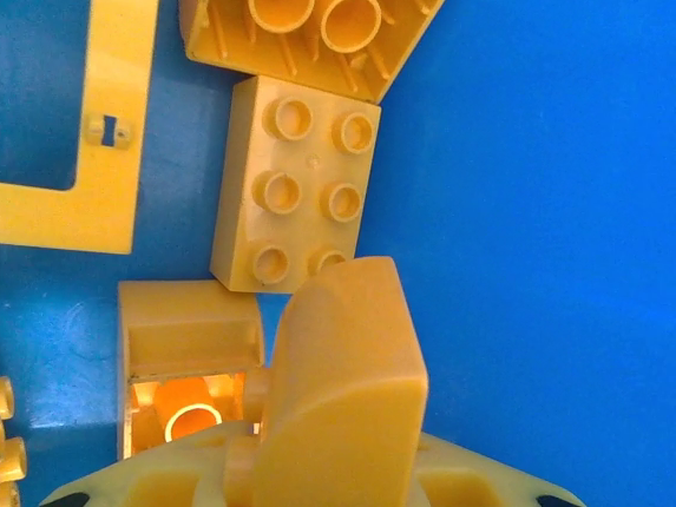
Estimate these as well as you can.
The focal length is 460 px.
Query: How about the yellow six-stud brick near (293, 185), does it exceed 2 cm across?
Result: yes
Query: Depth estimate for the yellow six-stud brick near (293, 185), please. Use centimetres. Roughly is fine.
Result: It's 11 cm away.
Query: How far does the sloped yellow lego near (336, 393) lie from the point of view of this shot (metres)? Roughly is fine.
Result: Depth: 0.05 m.
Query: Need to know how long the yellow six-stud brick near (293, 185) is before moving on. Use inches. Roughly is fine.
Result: Best guess, 2 in.
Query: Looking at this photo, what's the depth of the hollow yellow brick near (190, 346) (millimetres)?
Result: That's 106 mm.
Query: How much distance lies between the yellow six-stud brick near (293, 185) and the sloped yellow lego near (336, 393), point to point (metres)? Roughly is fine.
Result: Straight line: 0.06 m.
